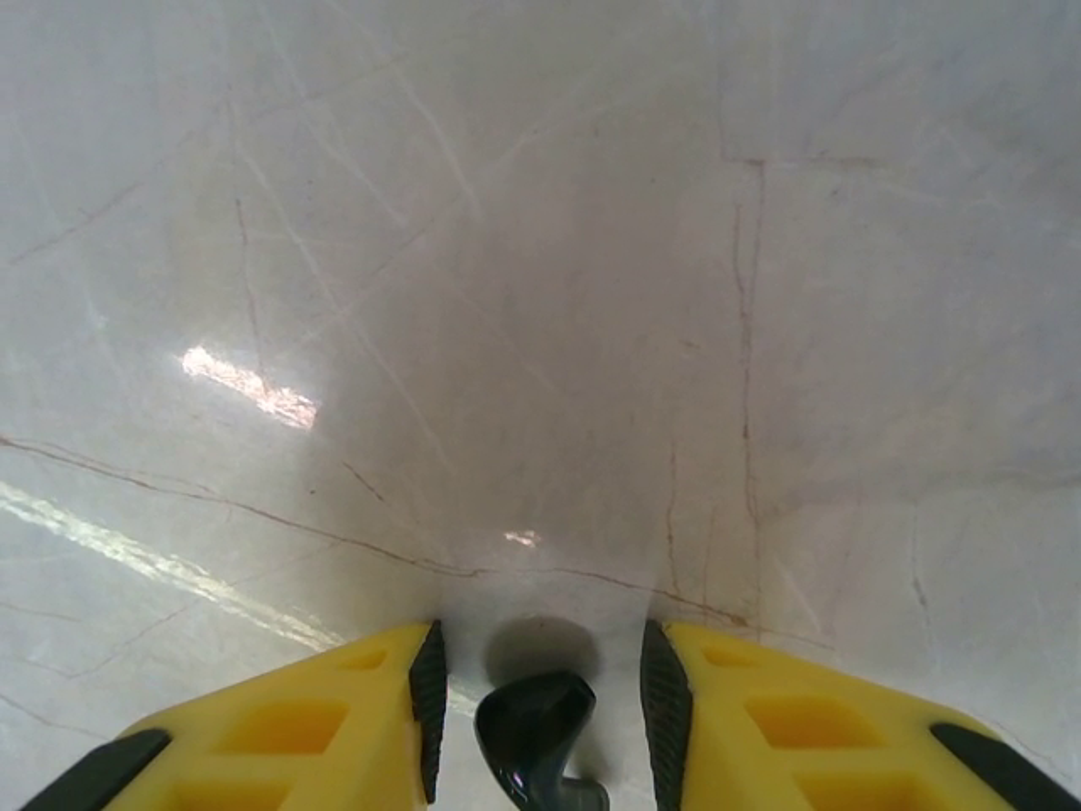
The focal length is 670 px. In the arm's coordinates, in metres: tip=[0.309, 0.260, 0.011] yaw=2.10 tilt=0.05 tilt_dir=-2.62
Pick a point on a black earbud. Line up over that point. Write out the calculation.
Black earbud: at (536, 740)
Where the gripper would land: (543, 658)
Error right in the image ≈ -0.001 m
Error up in the image ≈ -0.005 m
Image right, in the arm's axes = (cos(yaw), sin(yaw)) = (cos(2.10), sin(2.10)) = (-0.505, 0.863)
Image up, in the arm's axes = (-sin(yaw), cos(yaw)) = (-0.863, -0.505)
Move = error right * image right + error up * image up = -0.001 * (-0.505, 0.863) + (-0.005) * (-0.863, -0.505) = (0.005, 0.002) m
Goal = tip + move = (0.309, 0.260) + (0.005, 0.002) = (0.314, 0.262) m
Distance to move = sqrt(0.005^2 + 0.002^2) = 0.005 m
Lined up before moving (within 0.02 m)? 0.005 < 0.02, so yes
